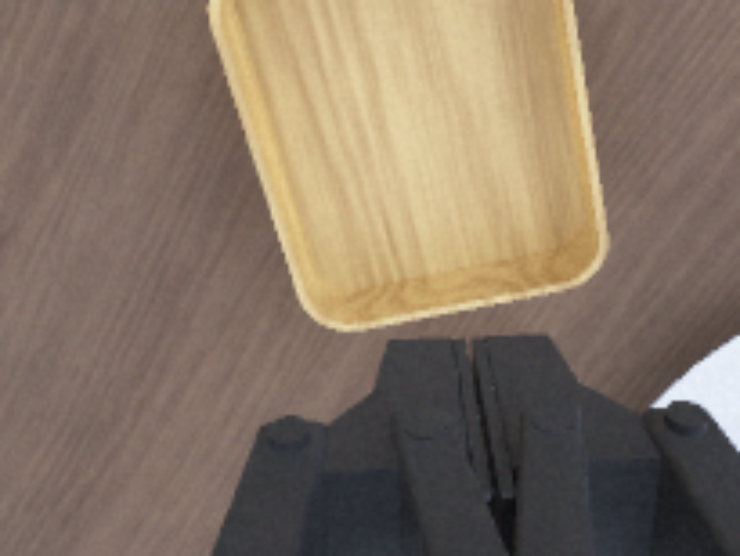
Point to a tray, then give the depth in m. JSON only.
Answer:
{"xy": [416, 110], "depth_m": 0.199}

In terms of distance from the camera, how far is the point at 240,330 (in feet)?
0.779

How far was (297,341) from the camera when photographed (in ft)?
0.783

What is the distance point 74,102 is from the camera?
0.205 metres

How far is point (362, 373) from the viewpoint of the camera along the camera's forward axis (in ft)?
0.799

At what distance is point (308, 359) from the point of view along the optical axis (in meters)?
0.242

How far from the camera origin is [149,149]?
0.691 ft
